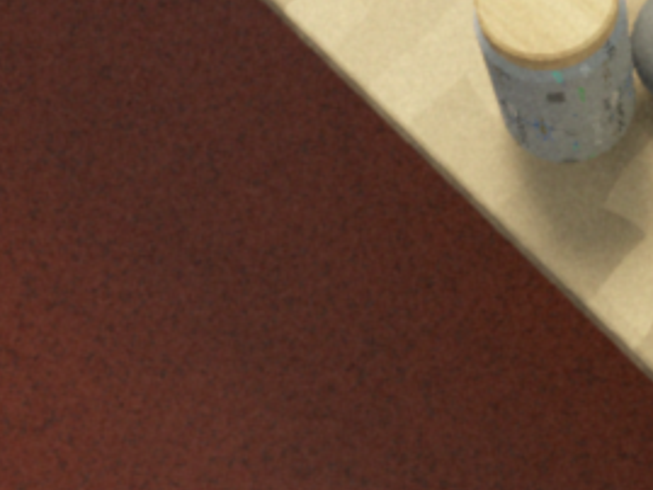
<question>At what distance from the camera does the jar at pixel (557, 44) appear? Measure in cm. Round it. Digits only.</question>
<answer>65</answer>
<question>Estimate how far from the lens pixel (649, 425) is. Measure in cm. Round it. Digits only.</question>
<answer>162</answer>
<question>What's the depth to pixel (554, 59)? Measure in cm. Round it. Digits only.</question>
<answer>65</answer>
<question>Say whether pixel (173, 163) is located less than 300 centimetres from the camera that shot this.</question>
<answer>Yep.</answer>
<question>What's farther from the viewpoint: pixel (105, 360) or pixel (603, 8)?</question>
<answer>pixel (105, 360)</answer>
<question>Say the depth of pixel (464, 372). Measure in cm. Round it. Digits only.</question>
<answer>168</answer>
